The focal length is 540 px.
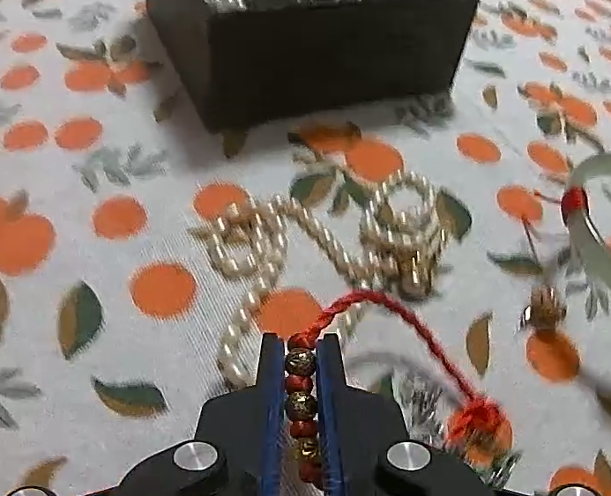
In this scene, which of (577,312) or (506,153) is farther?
(506,153)

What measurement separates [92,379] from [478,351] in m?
0.118

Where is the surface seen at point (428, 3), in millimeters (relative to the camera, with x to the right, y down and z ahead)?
(52, -102, 209)

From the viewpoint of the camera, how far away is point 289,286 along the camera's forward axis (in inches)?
6.85

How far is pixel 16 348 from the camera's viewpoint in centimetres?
14.5

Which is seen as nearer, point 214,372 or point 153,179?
point 214,372

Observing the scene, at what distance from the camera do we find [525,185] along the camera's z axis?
0.727 feet

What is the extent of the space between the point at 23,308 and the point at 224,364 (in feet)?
0.219

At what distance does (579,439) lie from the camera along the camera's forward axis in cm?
14.7

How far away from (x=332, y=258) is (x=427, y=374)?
5.1 cm

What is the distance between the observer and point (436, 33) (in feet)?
0.736

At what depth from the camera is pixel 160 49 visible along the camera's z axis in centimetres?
25.7

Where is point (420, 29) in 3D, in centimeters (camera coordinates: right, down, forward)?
(5.1, -9.5, 21.9)

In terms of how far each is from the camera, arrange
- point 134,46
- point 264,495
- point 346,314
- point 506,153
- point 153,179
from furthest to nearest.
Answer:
1. point 134,46
2. point 506,153
3. point 153,179
4. point 346,314
5. point 264,495

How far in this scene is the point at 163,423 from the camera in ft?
0.456

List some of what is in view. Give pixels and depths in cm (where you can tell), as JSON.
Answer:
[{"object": "red braided cord bracelet", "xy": [305, 401]}, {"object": "open black box", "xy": [301, 17], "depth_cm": 18.9}]

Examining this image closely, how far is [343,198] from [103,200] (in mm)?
89

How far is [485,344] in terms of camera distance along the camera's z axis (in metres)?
0.167
